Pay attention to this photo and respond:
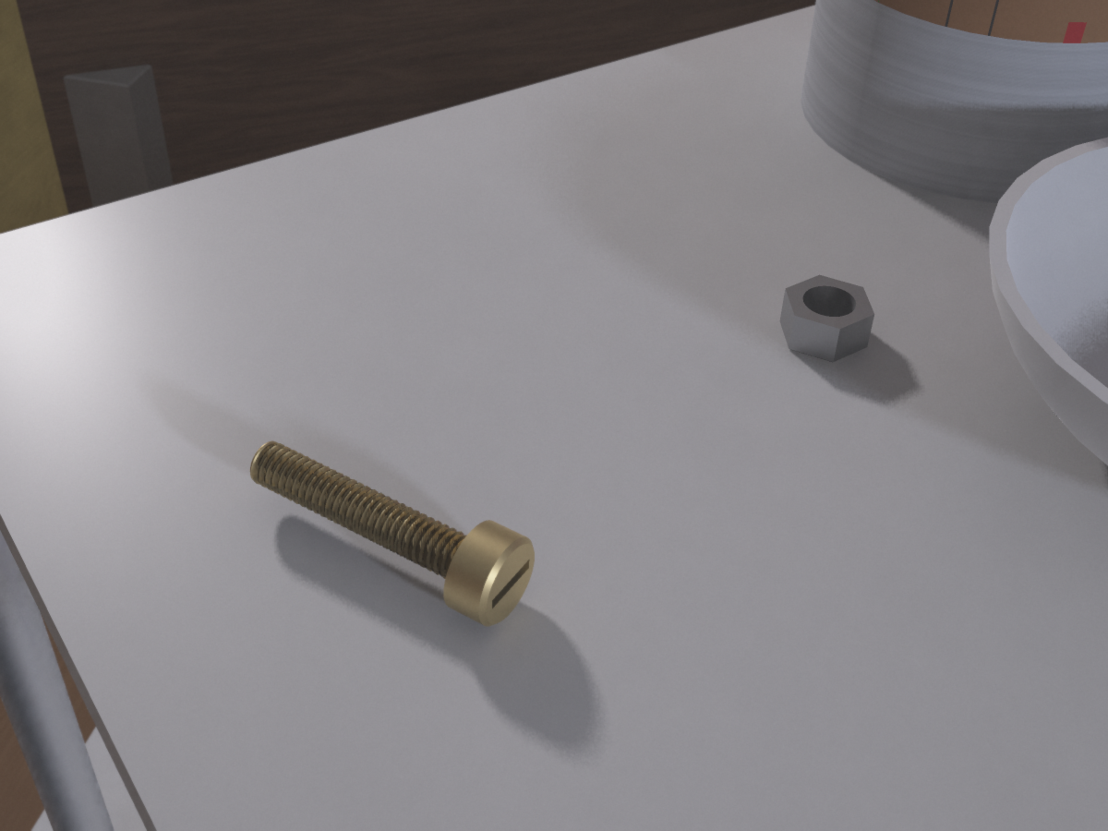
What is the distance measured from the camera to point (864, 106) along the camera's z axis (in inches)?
12.38

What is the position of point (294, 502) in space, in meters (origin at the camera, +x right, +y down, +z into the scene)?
(-0.045, 0.015, 0.230)

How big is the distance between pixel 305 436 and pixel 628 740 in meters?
0.086

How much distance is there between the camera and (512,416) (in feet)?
0.815

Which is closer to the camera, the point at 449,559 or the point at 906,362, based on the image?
the point at 449,559

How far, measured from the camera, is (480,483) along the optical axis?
23.4 cm

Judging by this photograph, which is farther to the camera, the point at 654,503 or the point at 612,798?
the point at 654,503

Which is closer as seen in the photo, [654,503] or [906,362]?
[654,503]

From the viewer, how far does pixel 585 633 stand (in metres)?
0.209

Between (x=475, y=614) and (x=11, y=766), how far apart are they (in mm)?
1809

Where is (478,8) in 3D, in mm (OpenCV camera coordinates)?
(-154, -832, 2717)

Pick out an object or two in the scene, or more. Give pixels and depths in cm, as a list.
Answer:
- nut [821, 330]: 26.0 cm

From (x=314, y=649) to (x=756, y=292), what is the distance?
0.416 feet

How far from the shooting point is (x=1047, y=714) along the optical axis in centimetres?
19.9

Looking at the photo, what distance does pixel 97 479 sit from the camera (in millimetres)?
233

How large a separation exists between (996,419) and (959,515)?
29mm

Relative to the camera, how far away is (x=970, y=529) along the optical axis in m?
0.229

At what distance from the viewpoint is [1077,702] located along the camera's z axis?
201 mm
